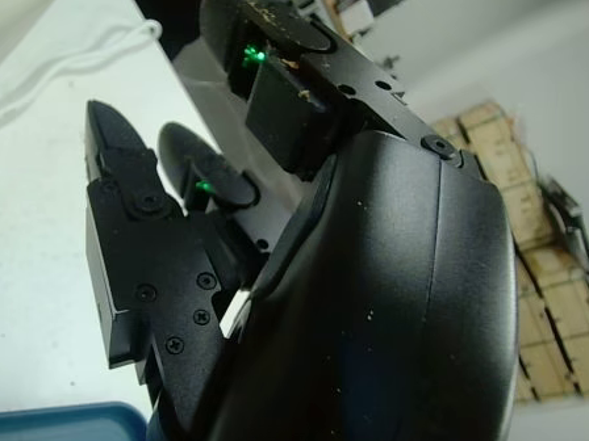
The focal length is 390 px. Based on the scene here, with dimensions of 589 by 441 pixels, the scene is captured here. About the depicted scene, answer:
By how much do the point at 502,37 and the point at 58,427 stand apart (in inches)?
139.50

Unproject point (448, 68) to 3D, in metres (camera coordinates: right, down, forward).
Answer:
(1.119, -1.117, 3.111)

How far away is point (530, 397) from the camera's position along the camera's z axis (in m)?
3.006

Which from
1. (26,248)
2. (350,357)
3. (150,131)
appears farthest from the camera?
(150,131)

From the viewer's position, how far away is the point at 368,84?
0.097m

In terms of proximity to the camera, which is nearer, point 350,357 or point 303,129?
point 350,357

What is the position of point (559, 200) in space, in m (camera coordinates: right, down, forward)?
(1.711, -0.133, 2.860)

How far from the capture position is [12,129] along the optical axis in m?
0.247

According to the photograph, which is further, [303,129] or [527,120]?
[527,120]

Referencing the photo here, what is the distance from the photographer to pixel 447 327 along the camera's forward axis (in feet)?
0.199

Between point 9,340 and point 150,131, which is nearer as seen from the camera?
point 9,340

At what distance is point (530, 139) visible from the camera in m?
2.979

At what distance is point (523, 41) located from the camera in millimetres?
3006

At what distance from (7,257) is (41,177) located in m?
0.067

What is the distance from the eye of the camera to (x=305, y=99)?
0.090 metres

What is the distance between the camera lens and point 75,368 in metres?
0.226

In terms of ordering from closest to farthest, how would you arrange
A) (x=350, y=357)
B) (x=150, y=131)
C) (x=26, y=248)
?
(x=350, y=357) < (x=26, y=248) < (x=150, y=131)

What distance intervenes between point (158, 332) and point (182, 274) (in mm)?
13

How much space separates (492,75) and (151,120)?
3182mm

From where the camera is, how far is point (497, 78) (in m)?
3.024

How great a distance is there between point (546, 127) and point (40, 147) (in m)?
3.341

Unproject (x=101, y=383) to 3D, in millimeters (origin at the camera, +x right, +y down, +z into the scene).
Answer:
(-123, 106, 239)
